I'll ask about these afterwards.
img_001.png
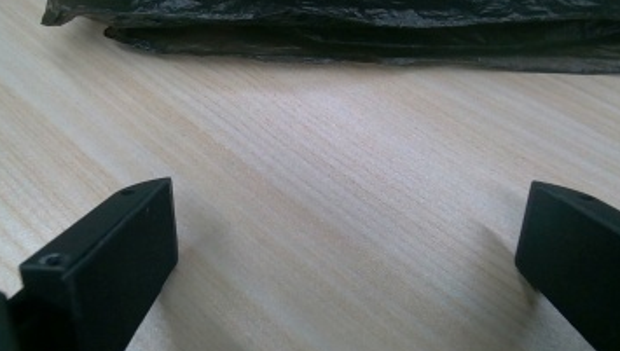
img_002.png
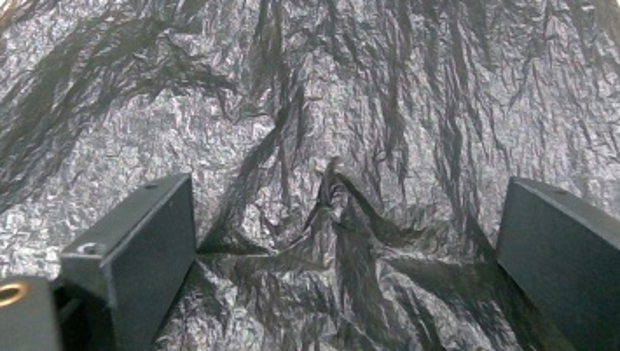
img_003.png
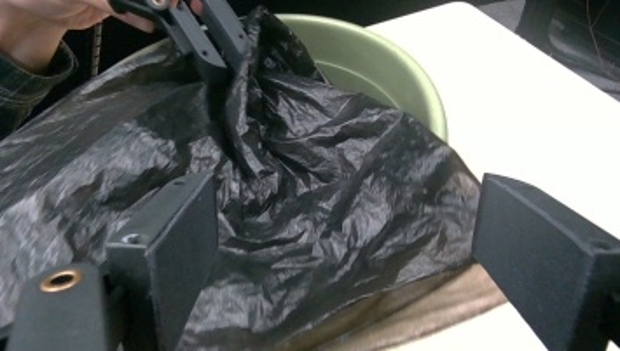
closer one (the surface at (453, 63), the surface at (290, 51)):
The surface at (290, 51)
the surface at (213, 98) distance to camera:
7.9 inches
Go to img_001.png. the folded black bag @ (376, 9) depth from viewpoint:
5.5 inches
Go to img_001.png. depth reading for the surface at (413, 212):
4.8 inches
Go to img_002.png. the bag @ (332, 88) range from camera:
5.4 inches
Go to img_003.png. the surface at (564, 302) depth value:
2.8 inches
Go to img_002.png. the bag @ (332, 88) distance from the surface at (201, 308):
3.4 inches
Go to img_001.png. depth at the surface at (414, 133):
5.2 inches
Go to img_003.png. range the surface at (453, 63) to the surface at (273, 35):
15.4 inches
